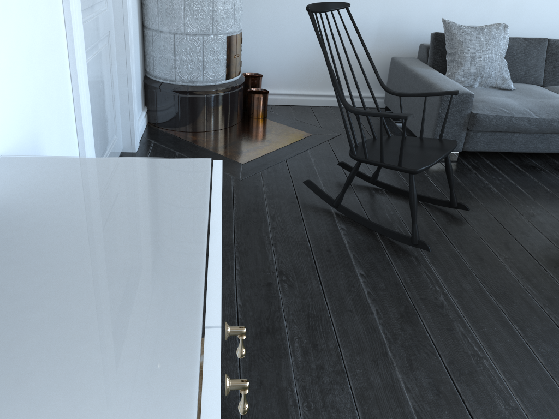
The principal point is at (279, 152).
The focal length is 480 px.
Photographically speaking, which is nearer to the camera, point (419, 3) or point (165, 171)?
point (419, 3)

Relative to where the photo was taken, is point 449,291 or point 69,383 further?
point 69,383

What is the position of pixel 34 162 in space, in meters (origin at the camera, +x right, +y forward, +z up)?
(-4.89, 9.60, -0.21)

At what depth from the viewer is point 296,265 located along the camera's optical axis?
207 centimetres

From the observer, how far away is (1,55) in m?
1.22

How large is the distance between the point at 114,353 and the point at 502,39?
8102mm

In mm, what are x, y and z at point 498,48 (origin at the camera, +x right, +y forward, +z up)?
(1588, 3484, 754)

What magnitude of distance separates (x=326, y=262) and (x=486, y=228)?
928 mm

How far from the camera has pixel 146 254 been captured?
957cm

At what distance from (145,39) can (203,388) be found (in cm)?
304

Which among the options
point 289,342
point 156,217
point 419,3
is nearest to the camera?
point 289,342

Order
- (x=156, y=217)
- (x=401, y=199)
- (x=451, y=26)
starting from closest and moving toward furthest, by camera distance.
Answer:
(x=401, y=199)
(x=451, y=26)
(x=156, y=217)

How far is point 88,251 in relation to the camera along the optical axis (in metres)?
9.33

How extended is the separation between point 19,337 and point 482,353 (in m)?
8.74

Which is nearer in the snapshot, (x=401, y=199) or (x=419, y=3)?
(x=401, y=199)

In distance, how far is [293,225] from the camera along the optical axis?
236cm

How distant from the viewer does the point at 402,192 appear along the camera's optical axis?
8.91 feet

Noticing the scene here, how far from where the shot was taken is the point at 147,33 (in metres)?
3.29

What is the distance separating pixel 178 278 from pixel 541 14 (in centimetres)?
774

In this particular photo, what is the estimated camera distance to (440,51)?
3686 millimetres

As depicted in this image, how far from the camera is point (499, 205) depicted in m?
2.69

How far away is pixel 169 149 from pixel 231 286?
4.64 ft

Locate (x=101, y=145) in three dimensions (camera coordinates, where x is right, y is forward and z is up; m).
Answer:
(-0.92, 2.48, 0.03)
